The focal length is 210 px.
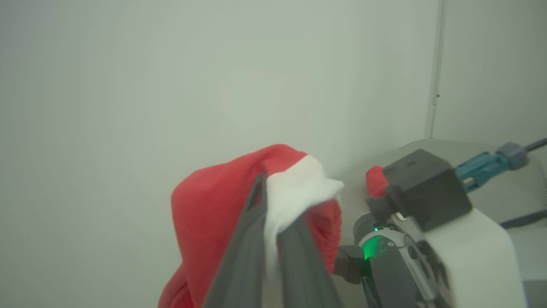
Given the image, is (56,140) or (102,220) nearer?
(56,140)

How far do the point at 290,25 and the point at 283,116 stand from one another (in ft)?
0.922

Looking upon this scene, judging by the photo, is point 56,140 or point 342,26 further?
point 342,26

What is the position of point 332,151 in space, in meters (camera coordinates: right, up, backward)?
(0.253, 0.046, -0.923)

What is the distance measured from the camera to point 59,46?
361 mm

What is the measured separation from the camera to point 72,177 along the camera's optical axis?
0.419m

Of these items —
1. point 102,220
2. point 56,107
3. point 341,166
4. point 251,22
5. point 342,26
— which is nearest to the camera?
point 56,107

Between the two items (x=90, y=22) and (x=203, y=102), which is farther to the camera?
(x=203, y=102)

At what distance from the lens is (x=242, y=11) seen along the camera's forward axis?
21.61 inches

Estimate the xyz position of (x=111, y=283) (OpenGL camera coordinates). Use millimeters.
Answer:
(-420, -312, -509)

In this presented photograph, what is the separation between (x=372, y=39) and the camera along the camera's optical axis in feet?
2.989

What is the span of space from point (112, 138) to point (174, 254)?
0.362 m

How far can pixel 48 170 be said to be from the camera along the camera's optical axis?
0.391 m

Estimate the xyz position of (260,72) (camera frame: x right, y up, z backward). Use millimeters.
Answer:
(-43, 268, -626)

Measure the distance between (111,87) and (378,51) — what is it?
1012 mm

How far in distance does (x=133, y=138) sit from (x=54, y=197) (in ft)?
0.641

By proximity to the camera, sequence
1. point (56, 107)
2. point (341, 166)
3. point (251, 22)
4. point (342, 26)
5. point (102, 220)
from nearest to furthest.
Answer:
1. point (56, 107)
2. point (102, 220)
3. point (251, 22)
4. point (342, 26)
5. point (341, 166)

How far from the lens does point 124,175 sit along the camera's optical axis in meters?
0.478

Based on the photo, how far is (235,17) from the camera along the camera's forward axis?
54.3 centimetres

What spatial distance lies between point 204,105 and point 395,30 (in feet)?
2.885

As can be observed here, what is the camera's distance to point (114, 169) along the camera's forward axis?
46.4 centimetres

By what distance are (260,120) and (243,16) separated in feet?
0.942

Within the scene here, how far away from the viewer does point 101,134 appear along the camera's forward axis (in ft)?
1.425
